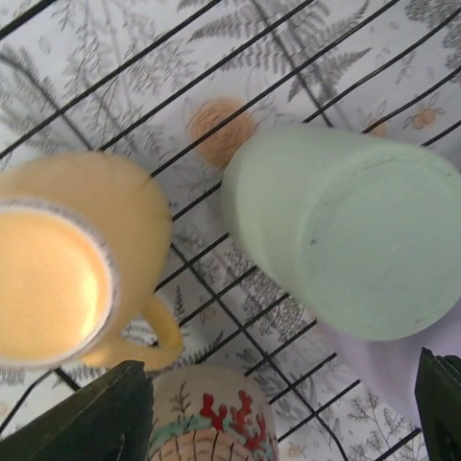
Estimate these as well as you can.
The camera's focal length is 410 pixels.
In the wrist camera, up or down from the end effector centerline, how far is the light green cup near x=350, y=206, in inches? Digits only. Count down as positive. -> -1
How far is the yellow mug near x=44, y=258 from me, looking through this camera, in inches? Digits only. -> 5
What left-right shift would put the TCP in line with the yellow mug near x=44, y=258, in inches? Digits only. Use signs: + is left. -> 3
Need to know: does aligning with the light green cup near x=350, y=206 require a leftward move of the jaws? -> No
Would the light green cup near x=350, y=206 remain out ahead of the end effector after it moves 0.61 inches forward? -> Yes
